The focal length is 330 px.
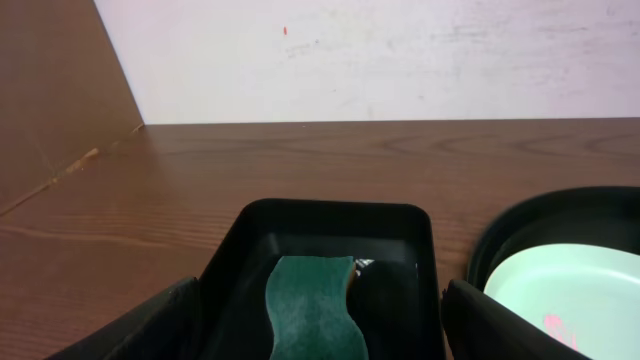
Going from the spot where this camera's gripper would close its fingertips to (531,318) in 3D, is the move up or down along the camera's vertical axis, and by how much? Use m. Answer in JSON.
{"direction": "down", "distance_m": 0.072}

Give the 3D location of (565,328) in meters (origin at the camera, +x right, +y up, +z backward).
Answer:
(0.179, -0.109, -0.236)

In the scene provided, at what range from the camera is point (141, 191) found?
46.7 cm

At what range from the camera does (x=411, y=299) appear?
0.274 meters

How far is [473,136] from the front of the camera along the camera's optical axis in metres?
0.510

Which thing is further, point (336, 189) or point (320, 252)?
point (336, 189)

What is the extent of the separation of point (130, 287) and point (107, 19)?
51.4 centimetres

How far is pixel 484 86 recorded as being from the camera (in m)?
0.530

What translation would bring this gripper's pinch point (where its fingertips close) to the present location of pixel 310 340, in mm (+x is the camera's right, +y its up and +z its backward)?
(-7, -77, -128)

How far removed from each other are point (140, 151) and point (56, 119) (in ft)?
0.417

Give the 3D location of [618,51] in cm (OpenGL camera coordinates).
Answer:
(44.1, 19.2, -48.0)

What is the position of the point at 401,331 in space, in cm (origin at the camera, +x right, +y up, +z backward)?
(6.1, -11.7, -25.0)

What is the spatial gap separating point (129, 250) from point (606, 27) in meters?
0.704

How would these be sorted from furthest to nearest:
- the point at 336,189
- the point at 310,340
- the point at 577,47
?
1. the point at 577,47
2. the point at 336,189
3. the point at 310,340

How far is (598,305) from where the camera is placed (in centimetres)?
24.9

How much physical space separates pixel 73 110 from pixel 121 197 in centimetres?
20.9

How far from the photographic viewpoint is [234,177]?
47.5cm

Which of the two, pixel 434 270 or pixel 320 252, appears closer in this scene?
pixel 434 270

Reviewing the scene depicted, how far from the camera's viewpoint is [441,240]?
0.329 meters

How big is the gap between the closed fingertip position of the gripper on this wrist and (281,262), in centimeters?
20.0

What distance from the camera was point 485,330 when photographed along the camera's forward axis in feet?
0.235

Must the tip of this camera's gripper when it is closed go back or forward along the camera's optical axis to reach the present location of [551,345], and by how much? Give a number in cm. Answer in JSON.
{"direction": "back", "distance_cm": 3.7}

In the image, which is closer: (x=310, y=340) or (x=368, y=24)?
(x=310, y=340)

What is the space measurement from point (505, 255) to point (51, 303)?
432 millimetres

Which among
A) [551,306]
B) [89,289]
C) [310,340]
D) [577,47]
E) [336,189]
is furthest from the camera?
[577,47]

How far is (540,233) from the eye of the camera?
31.8cm

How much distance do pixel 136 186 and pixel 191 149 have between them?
0.390 feet
